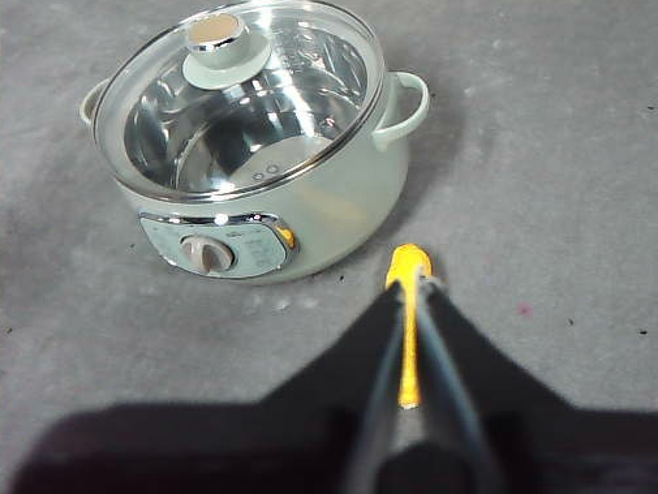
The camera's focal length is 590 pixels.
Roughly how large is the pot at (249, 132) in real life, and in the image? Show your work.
Real span ≈ 21.3 cm
Opposite edges: (137, 209), (384, 70)
Apparent span = sqrt((384 - 137)^2 + (209 - 70)^2) = 283 px
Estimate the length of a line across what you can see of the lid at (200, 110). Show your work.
Real span ≈ 23.2 cm
Opposite edges: (98, 145), (379, 51)
Apparent span = sqrt((379 - 98)^2 + (145 - 51)^2) = 296 px
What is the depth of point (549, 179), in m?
0.547
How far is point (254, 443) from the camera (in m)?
0.053
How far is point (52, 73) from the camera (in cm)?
75.8
